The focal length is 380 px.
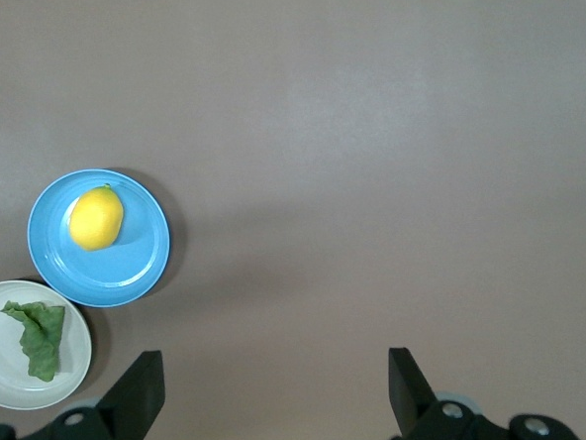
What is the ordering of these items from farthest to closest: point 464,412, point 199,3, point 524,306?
point 524,306, point 199,3, point 464,412

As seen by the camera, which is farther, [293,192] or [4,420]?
[4,420]

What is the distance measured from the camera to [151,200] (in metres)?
0.534

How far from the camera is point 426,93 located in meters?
0.529

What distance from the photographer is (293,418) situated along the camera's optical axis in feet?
1.941

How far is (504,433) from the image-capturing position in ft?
0.330

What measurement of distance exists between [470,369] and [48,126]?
71.5 cm

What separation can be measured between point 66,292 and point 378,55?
21.51 inches

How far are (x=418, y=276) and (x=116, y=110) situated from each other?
1.618 feet

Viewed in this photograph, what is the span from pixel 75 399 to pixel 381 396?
0.467 meters

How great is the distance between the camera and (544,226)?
0.551 meters

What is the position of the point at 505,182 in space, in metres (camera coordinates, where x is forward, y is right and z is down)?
(0.544, 0.308, -0.054)

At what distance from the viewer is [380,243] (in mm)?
556

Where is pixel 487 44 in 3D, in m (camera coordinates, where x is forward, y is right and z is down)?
(0.520, 0.271, -0.245)

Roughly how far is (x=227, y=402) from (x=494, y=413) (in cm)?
41.5

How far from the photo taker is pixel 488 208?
549mm

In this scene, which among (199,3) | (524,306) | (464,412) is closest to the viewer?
(464,412)

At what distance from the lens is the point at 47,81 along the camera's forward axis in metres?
0.532

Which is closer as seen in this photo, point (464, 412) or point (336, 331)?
point (464, 412)

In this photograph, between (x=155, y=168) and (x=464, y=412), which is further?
(x=155, y=168)

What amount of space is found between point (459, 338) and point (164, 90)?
1.845ft

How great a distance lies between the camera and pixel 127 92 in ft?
1.748

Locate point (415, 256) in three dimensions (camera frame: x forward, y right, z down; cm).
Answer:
(55.9, 18.0, 5.3)
